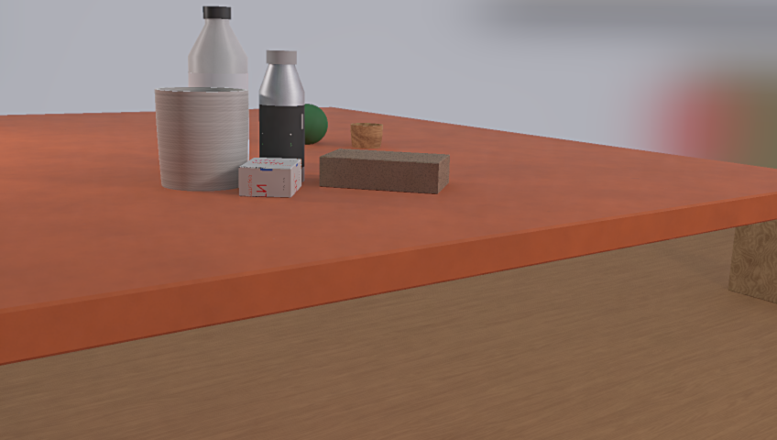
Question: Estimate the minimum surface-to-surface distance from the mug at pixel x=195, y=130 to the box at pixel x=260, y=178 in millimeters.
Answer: 6 mm

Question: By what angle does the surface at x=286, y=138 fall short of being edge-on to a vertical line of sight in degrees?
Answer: 0 deg

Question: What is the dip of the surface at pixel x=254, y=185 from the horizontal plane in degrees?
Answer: 90 deg

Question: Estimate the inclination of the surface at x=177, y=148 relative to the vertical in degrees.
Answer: 2 deg

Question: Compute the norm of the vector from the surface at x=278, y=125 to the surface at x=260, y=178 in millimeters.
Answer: 82 mm

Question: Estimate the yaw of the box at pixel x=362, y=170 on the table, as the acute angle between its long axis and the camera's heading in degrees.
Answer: 77 deg

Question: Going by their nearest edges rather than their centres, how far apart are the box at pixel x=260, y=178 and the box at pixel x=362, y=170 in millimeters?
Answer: 17 mm

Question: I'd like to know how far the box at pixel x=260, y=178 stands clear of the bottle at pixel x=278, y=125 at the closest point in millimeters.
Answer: 9 mm

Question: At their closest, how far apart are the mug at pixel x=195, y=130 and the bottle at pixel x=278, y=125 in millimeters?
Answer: 12 mm

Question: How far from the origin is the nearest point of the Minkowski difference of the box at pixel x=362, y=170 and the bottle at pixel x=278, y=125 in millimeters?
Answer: 24 mm

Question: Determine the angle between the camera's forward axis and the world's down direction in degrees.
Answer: 78 deg

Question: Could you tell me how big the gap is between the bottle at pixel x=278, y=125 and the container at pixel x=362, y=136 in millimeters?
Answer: 262 mm

